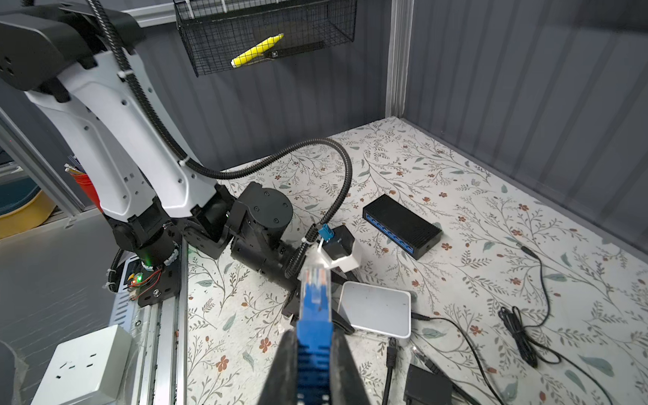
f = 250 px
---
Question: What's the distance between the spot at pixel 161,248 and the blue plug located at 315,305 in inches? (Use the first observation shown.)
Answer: About 19.7in.

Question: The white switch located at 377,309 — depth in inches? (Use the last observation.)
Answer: About 15.0in.

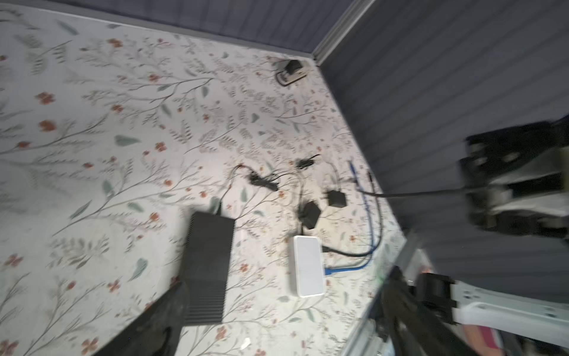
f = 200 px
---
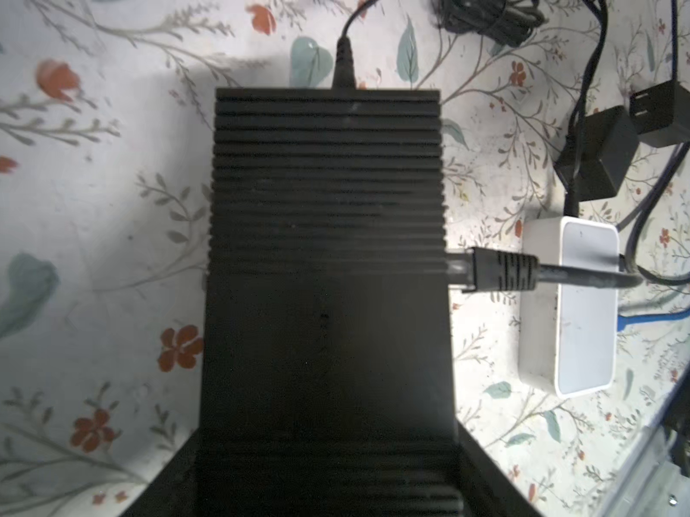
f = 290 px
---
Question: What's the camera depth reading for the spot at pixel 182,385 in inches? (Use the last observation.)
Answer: About 4.2in.

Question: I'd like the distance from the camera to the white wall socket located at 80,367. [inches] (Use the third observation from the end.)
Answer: About 13.2in.

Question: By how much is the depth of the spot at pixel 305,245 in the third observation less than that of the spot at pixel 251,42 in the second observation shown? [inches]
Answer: 20.1in.

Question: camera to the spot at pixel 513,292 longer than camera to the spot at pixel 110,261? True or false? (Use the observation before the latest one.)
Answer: True.

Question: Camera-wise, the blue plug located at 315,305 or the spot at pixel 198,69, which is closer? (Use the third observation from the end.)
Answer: The blue plug located at 315,305.

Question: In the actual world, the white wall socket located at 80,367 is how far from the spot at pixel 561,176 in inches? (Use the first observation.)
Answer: About 34.3in.

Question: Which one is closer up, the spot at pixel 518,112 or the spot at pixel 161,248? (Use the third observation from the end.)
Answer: The spot at pixel 161,248.

